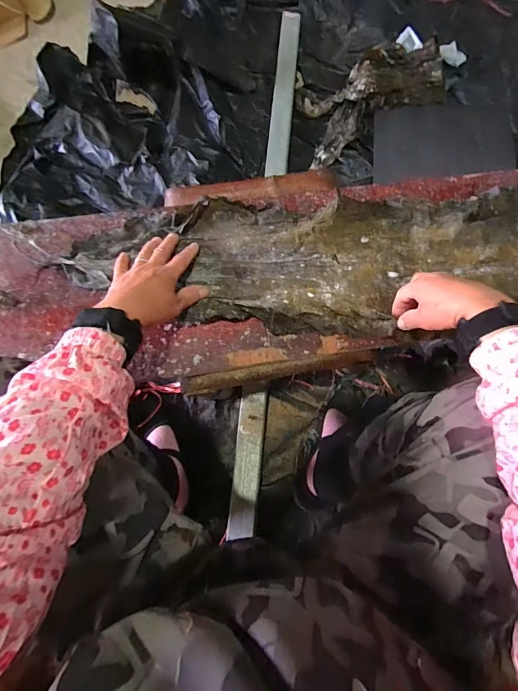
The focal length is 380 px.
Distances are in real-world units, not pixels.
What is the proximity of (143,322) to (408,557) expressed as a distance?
0.357 metres

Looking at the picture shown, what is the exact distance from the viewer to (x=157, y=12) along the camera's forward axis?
97.6 centimetres

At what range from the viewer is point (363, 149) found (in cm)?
88.1

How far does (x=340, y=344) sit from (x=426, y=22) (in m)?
1.047

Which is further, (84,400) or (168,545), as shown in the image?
(168,545)

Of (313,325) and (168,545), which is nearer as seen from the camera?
(168,545)

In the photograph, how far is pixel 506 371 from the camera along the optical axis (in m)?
0.318

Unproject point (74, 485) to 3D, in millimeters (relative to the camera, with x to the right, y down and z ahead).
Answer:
(-146, 109, 346)

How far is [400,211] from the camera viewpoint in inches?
20.26

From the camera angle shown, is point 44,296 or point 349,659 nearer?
point 349,659

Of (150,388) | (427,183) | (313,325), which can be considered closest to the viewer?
(313,325)

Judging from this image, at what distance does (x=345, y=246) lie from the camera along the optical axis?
1.666 feet

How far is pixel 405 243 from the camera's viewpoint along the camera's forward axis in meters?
0.508

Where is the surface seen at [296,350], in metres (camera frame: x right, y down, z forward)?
(0.052, 0.002, 0.498)

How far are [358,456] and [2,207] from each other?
2.852 ft

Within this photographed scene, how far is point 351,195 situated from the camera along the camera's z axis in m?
0.546

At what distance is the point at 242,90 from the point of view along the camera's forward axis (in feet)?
3.041

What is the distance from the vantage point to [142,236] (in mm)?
533

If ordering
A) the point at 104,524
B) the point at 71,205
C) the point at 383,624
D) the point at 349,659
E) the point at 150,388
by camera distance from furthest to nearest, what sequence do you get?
the point at 71,205 > the point at 150,388 > the point at 104,524 > the point at 383,624 > the point at 349,659

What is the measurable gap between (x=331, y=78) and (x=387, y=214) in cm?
67.2

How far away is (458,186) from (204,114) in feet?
2.153

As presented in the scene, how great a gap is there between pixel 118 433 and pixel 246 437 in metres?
0.364

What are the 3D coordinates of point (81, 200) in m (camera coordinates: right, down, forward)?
(-0.403, -0.345, 0.902)
